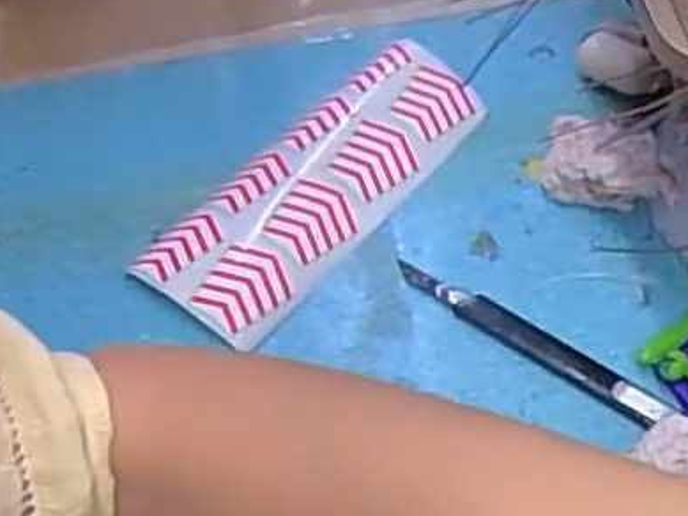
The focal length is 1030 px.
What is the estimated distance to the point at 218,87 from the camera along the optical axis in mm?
624

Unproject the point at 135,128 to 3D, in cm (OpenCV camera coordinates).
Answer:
(-12.1, -7.6, 61.5)

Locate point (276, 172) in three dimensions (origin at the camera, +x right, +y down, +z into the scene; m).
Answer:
(-0.036, -0.046, 0.556)

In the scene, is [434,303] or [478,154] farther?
[478,154]

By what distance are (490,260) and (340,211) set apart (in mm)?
84

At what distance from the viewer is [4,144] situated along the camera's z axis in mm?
611

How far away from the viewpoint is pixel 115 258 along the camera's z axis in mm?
553

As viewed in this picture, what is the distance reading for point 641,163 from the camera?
1.691 ft

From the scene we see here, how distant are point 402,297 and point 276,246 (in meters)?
0.069

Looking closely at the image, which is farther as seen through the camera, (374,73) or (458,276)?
(374,73)

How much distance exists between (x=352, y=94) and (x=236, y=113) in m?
0.069

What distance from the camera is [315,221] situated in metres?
0.548

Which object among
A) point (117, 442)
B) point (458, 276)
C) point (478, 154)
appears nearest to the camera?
point (117, 442)

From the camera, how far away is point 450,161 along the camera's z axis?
1.911ft

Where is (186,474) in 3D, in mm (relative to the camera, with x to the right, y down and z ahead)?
(-43, 60, 286)

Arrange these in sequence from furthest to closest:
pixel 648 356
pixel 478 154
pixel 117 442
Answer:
1. pixel 478 154
2. pixel 648 356
3. pixel 117 442

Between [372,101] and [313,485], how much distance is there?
1.161ft

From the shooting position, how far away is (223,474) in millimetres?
282

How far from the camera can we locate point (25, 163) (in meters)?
0.605

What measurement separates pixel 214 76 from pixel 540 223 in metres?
0.219

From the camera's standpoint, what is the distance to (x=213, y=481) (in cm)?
28.4

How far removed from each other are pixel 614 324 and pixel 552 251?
5.6 cm

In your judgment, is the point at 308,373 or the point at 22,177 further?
the point at 22,177
